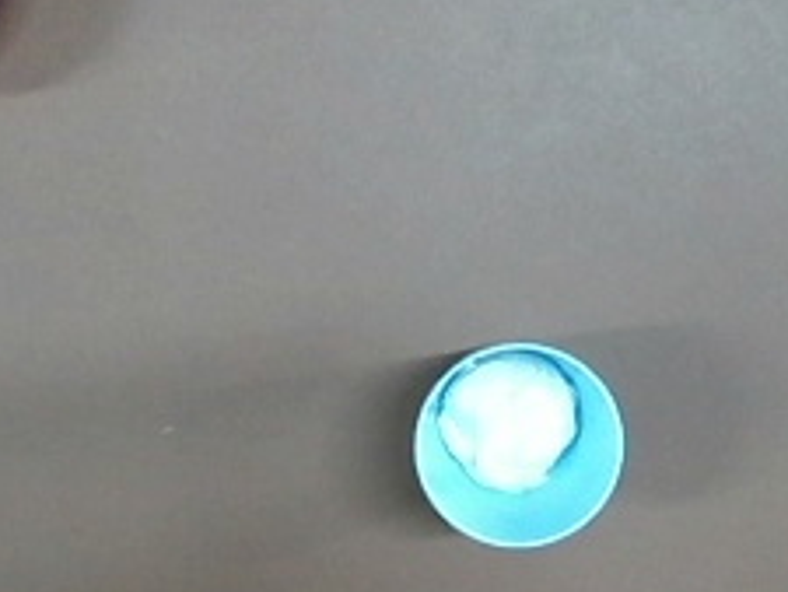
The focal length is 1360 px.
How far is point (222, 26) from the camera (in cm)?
55.4
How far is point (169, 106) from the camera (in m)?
0.560
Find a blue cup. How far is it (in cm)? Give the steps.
Location: (565, 502)
Edge pixels: (415, 446), (621, 446)
Size in pixels = 621 - 415 = 206 px
Physical size ≈ 8.5 cm
Distance = focal length × physical size / size in pixels = 1360 × 8.5 / 206 = 56.1 cm
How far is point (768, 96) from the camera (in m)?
0.557
